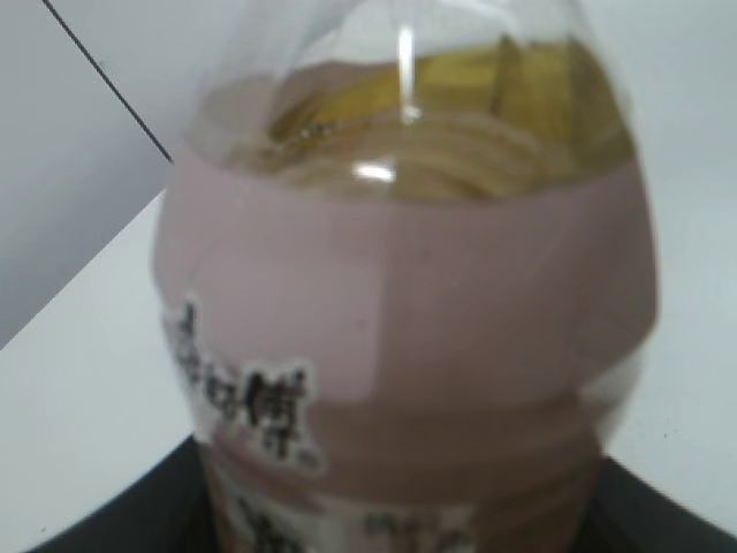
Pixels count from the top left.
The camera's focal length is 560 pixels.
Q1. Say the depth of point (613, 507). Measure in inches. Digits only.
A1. 2.9

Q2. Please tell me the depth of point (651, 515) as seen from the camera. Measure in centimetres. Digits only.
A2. 7.3

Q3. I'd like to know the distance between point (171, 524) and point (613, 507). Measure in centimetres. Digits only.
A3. 5.7

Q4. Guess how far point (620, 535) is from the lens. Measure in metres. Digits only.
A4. 0.068

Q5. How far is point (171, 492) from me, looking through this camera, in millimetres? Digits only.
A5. 79

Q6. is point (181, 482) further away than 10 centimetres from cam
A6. no

